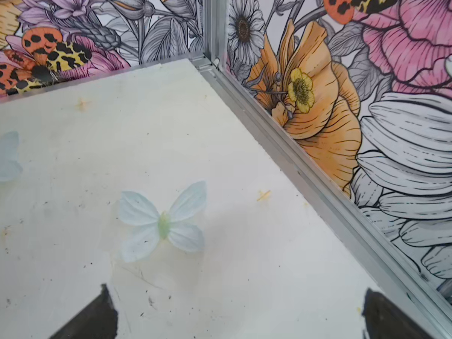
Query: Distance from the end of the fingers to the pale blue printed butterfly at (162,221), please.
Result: 21.3 cm.
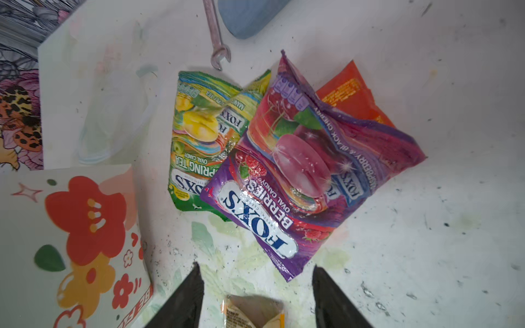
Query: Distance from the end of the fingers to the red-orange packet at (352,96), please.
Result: 15.6 cm.
